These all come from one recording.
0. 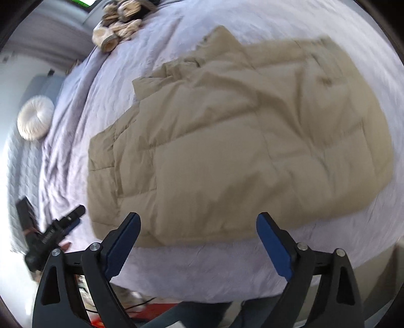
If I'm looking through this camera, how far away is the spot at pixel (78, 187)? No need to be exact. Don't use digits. nineteen inches
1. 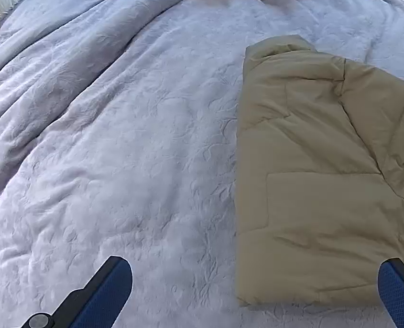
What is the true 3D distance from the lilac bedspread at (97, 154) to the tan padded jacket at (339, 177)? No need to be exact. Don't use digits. sixteen inches
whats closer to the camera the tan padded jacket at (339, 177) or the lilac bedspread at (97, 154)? the tan padded jacket
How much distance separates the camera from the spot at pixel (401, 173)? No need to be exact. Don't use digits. twelve inches
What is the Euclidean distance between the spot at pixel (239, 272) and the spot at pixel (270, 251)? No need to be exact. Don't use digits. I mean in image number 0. five inches
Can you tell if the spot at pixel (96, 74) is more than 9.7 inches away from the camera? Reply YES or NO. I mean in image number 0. YES
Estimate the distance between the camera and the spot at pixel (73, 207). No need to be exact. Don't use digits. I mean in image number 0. nineteen inches
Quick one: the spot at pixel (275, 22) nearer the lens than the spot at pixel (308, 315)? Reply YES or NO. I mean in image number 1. NO
